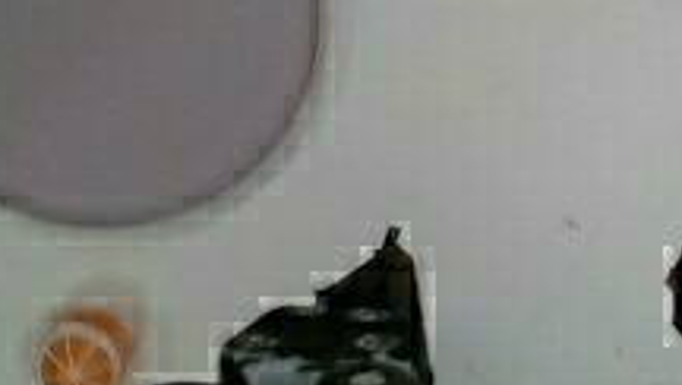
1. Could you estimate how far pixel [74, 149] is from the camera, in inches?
20.6 inches
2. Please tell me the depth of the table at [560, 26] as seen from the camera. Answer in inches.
20.7 inches
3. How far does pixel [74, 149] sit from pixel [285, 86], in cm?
11.7 centimeters
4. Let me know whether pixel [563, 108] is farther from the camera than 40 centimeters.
Yes
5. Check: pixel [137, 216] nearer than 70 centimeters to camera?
Yes
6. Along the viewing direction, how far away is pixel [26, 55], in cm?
51.3 centimeters
